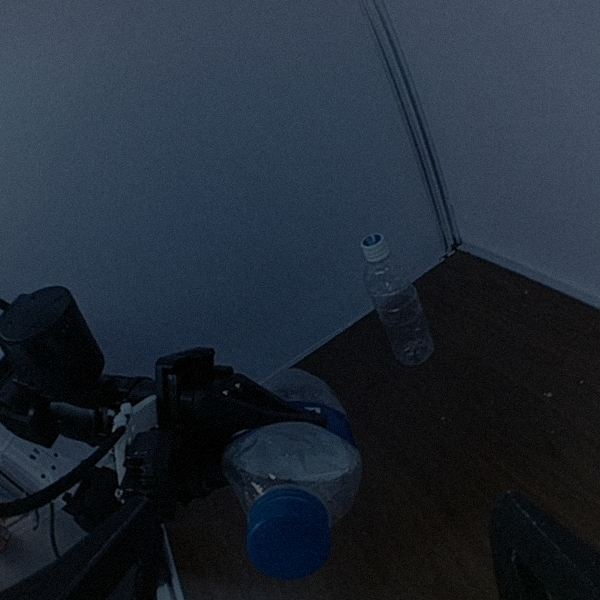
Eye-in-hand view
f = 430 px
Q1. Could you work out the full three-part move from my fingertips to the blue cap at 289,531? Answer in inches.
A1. left: 0.5 in; down: 1.5 in; forward: 1.0 in

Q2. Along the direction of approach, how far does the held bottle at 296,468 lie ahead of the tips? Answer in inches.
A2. 2.8 in

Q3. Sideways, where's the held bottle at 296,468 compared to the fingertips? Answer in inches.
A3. left: 0.5 in

